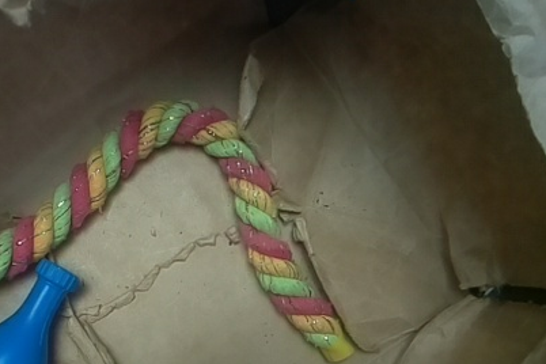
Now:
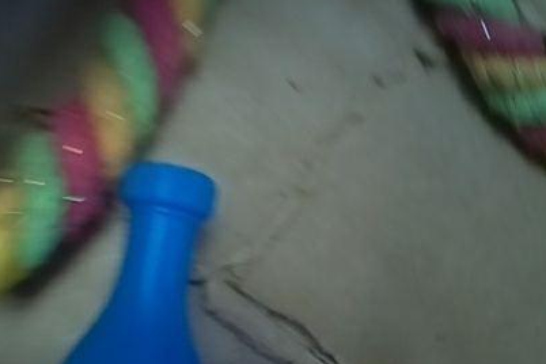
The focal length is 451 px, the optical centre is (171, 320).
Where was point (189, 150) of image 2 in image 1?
[87, 250]
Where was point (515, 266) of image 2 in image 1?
[243, 363]
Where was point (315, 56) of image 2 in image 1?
[168, 221]
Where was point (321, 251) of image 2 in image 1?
[138, 322]
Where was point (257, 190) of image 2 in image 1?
[115, 281]
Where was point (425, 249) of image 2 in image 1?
[194, 338]
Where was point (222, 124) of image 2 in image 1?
[108, 242]
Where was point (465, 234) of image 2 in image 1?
[219, 337]
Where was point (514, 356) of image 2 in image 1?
out of view
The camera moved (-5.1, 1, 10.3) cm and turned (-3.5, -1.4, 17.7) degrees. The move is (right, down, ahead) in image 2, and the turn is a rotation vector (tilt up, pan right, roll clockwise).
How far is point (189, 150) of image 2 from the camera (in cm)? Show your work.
In image 1: (87, 250)
Lens distortion: small
With the camera's turn undone = (87, 250) rotated by (3.5, 1.4, -17.7) degrees = (76, 250)
Shift in x = 76 - 189 = -113 px
Pixels from centre = 76 - 171 = -95 px
Depth = (focal length * move right - pixels from centre * move ahead) / shift = (451 * (-5.1) - (-95) * 10.3) / (-113) = (-2300.1 - (-978.5)) / (-113) = -1321.6 / (-113) = 11.7 cm
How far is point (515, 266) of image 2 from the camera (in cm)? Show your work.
In image 1: (243, 363)
Lens distortion: too large to triangulate
Estimated depth ≈ 11.8 cm
